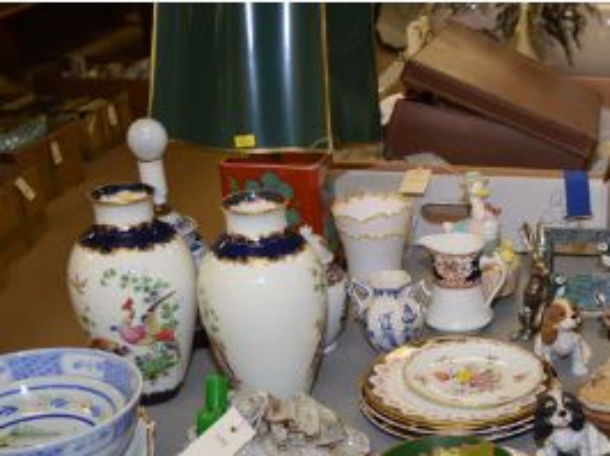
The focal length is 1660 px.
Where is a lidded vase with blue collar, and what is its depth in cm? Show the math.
Location: (136, 287)
Edges: (108, 184), (163, 399)
Size in the image = sqrt((163 - 108)^2 + (399 - 184)^2) = 222 px
True size ≈ 24.4 cm
Distance = focal length * true size / size in the image = 1660 * 24.4 / 222 = 182.5 cm
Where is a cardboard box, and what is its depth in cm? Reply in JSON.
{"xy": [519, 182], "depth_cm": 226.3}
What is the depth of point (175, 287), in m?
1.84
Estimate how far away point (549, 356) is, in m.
1.98
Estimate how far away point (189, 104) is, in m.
1.94
